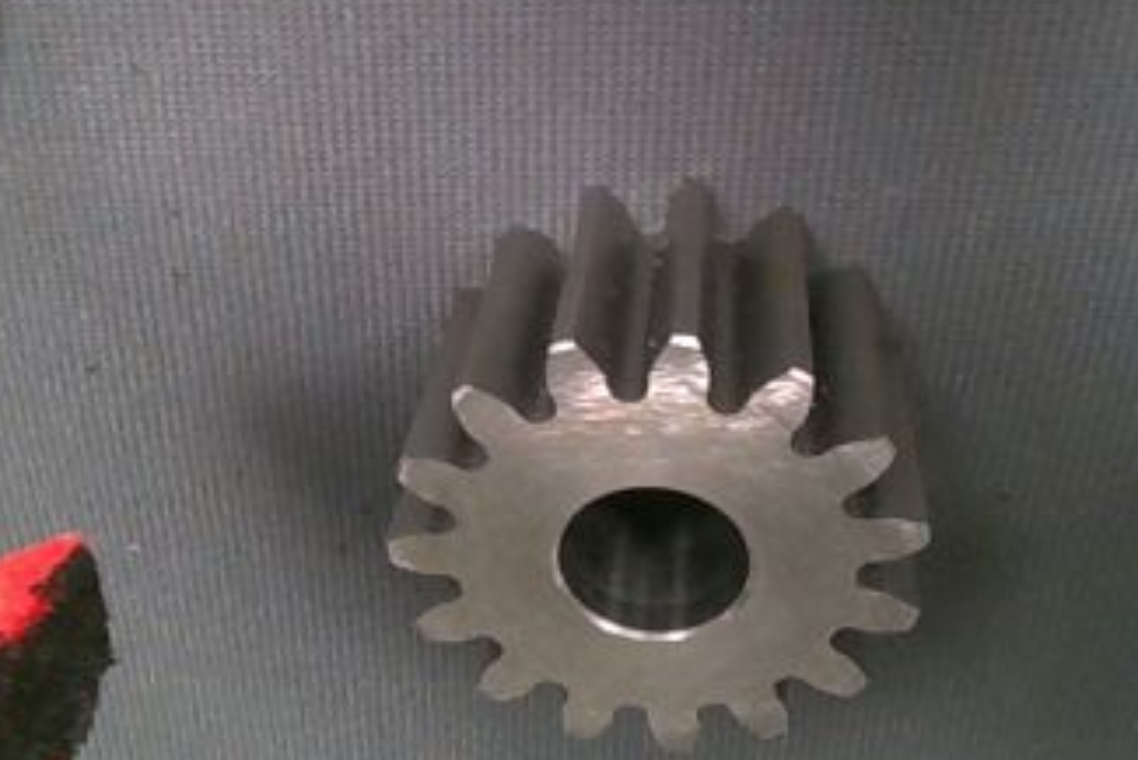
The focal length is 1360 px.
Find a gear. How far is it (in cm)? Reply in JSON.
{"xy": [660, 471], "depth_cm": 10.6}
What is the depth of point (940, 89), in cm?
10.8
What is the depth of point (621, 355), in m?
0.107
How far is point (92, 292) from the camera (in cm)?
12.5
